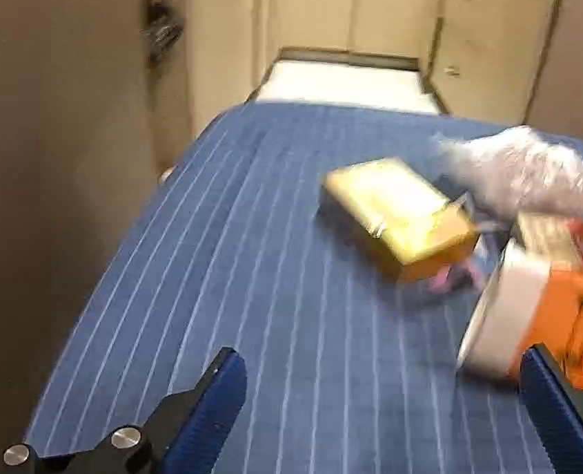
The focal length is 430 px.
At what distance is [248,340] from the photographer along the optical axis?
0.662 ft

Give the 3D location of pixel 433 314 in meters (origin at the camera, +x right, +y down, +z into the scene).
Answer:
(0.073, 0.041, 0.210)

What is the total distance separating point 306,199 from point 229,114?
168 millimetres

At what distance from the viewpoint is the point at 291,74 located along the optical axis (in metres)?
2.10

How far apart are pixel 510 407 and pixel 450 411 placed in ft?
0.10

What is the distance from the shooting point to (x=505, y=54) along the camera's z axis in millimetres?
998

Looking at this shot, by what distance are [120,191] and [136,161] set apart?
6.0 centimetres

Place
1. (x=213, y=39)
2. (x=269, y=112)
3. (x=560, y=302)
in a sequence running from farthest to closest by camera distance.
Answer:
(x=213, y=39) → (x=269, y=112) → (x=560, y=302)

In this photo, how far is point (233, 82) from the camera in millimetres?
1340

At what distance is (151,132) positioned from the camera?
60.4 cm

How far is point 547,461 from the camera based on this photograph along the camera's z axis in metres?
0.14

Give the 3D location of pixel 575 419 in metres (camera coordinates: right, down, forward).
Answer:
(0.058, 0.040, 0.069)

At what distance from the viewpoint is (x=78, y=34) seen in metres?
0.37

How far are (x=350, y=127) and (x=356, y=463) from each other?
306mm

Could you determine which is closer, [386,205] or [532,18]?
[386,205]

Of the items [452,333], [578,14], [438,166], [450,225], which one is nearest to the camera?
[452,333]

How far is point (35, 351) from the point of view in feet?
1.18

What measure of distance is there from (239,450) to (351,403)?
0.05 m

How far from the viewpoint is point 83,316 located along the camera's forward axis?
0.693ft

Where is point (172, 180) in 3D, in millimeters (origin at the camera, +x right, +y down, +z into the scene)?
(-92, -42, 314)

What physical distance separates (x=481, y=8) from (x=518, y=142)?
1.26m

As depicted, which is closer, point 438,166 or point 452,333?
point 452,333

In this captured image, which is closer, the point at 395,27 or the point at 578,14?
the point at 578,14
